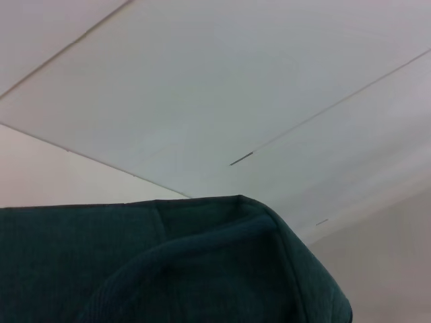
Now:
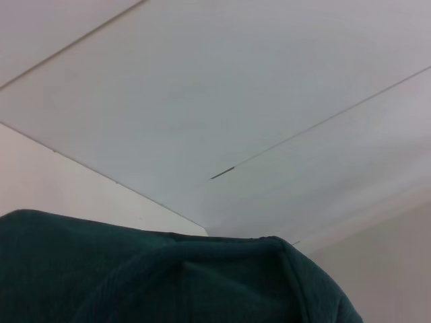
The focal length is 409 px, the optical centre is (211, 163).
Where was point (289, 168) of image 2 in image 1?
[311, 149]
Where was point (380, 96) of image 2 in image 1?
[406, 69]
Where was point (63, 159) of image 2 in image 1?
[77, 157]
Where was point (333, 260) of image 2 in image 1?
[364, 235]
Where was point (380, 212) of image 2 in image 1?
[411, 185]
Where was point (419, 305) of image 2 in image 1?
out of view
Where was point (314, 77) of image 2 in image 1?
[331, 54]
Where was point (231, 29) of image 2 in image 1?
[237, 13]
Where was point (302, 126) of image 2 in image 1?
[321, 106]
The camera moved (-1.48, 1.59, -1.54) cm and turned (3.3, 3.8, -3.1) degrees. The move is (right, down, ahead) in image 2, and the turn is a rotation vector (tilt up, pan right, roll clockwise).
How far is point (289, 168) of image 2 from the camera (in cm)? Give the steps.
Match in image 1: (311, 149)
Lens distortion: small
With the camera's turn undone = (311, 149) rotated by (-3.3, -3.8, 3.1) degrees = (283, 177)
Parallax in y = 177 - 168 = 9 px, too small to triangulate
Estimated depth ≈ 76.1 cm
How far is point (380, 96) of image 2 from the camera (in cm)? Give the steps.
Match in image 1: (406, 69)
Lens distortion: small
With the camera's turn undone = (406, 69) rotated by (-3.3, -3.8, 3.1) degrees = (376, 105)
Parallax in y = 105 - 96 = 9 px, too small to triangulate
Estimated depth ≈ 63.3 cm
